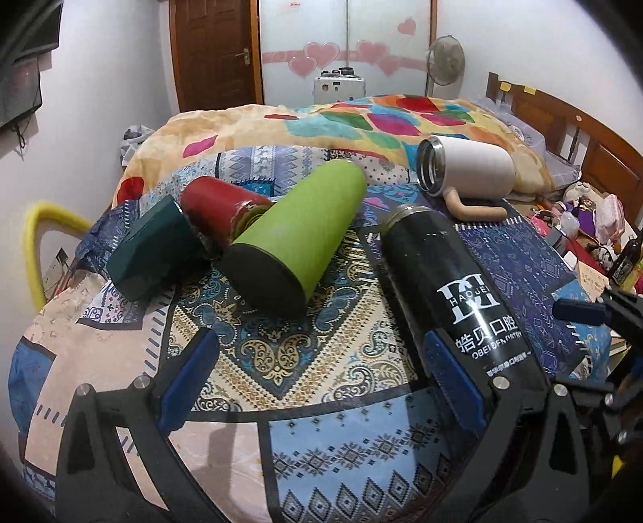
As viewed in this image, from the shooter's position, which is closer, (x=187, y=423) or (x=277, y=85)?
(x=187, y=423)

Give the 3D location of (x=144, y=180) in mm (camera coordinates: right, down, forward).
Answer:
(-451, -199, 487)

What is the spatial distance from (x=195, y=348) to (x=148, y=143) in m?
0.724

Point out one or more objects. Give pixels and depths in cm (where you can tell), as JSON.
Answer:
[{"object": "fan", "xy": [442, 60]}, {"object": "door", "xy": [212, 52]}, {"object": "wooden headboard", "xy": [582, 128]}, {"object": "yellow tube", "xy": [36, 241]}, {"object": "black flask", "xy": [454, 297], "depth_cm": 11.2}, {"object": "colourful blanket", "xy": [361, 117], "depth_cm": 66.4}]

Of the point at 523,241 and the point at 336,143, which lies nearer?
the point at 523,241

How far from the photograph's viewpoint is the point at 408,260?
5.70 inches

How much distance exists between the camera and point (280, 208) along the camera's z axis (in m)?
0.172

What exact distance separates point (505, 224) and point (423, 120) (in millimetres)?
676

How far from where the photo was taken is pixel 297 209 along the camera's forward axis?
17.3 cm

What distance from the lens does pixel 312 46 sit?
141.2 centimetres

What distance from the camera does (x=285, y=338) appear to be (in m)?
0.163

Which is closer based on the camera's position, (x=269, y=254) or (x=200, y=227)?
(x=269, y=254)

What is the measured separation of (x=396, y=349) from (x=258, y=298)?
0.101 m

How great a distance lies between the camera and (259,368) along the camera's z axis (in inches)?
5.77

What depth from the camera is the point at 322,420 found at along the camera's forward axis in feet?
0.396

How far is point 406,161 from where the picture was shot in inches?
21.40

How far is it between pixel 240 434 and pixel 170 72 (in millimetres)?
2948

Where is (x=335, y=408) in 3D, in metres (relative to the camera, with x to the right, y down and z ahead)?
(0.008, 0.087, 0.126)
